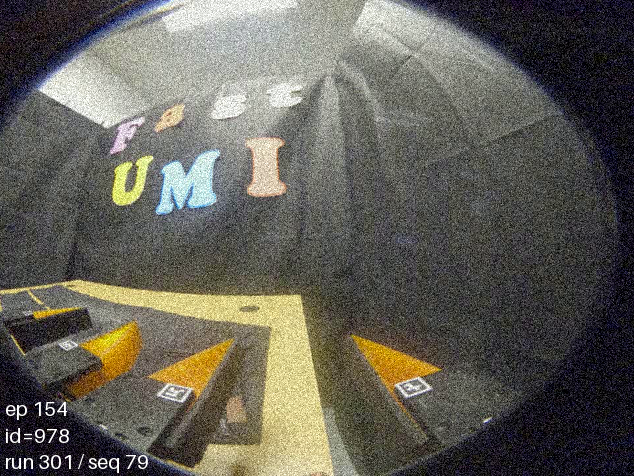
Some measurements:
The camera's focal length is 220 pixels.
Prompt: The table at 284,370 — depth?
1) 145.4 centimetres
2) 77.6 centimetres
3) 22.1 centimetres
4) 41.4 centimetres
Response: 3) 22.1 centimetres

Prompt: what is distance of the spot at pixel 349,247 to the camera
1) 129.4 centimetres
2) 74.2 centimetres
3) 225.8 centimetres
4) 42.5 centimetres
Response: 2) 74.2 centimetres

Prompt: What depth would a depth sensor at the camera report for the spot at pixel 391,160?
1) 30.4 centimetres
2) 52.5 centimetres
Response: 2) 52.5 centimetres

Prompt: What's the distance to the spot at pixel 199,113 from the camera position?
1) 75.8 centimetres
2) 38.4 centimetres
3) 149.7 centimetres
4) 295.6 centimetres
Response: 1) 75.8 centimetres

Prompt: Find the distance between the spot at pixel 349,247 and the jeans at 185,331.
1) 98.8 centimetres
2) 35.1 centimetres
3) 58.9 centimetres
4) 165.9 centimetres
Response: 3) 58.9 centimetres

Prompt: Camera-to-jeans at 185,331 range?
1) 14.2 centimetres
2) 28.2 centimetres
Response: 2) 28.2 centimetres

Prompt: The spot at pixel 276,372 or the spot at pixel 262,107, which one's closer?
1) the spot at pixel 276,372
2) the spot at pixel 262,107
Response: 1) the spot at pixel 276,372

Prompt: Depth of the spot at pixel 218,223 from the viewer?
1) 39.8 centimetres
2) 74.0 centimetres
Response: 2) 74.0 centimetres

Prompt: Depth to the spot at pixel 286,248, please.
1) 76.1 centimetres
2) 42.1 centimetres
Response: 1) 76.1 centimetres

